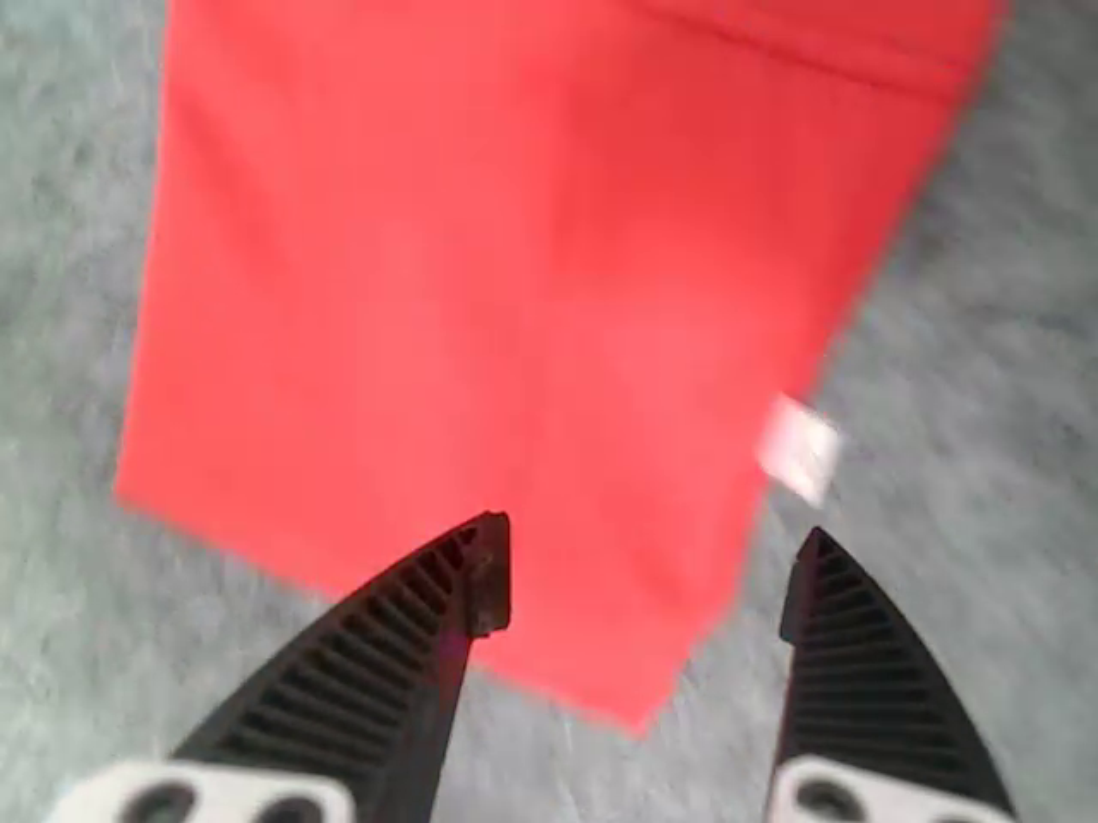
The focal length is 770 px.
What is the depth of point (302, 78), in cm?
18.5
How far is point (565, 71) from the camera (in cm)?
17.5
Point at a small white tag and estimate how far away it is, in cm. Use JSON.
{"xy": [798, 450], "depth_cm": 18.7}
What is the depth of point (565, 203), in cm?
18.2
